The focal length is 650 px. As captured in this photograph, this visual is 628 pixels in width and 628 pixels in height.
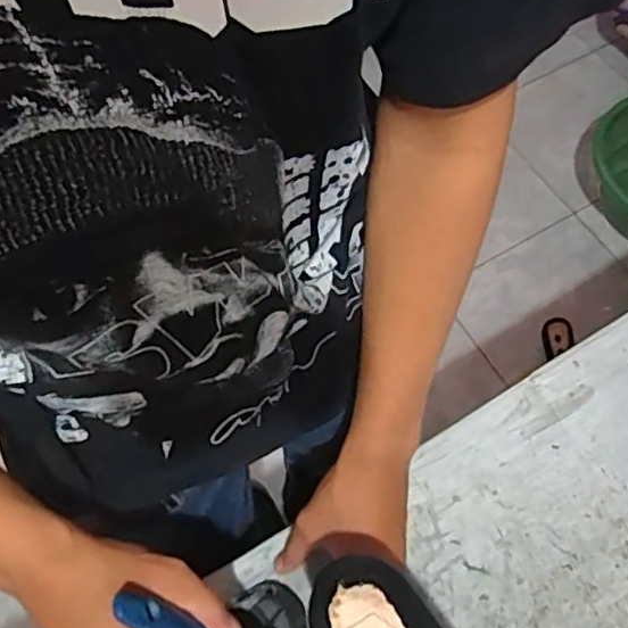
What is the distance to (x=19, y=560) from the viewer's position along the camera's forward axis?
1.284ft

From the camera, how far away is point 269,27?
21.3 centimetres

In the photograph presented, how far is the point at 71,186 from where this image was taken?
26.1cm

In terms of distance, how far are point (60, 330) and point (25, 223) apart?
0.190 feet

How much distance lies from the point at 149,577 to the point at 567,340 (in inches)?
44.17

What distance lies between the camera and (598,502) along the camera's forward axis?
0.539 meters

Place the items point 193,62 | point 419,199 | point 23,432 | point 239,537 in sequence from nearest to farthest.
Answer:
point 193,62 < point 419,199 < point 23,432 < point 239,537

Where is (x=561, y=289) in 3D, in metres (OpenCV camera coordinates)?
(0.614, -0.063, 1.562)

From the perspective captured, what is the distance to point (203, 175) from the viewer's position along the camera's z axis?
0.827 feet

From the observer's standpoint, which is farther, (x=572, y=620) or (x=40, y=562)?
(x=572, y=620)

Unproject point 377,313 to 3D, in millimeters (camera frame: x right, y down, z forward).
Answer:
(45, -1, 444)

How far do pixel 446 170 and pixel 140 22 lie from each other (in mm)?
218

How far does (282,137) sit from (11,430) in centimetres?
33.4

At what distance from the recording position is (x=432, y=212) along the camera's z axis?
1.278 ft

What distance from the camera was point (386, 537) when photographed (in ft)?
1.561

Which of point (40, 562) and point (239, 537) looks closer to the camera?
point (40, 562)

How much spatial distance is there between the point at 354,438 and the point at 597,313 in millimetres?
1371

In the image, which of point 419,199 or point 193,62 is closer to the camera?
point 193,62

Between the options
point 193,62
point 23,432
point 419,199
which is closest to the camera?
point 193,62

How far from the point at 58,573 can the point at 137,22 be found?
0.318m

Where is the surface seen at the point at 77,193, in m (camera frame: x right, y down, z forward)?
(-0.092, -0.048, 0.266)

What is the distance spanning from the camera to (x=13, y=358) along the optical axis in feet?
1.190

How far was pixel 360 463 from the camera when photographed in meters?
0.469
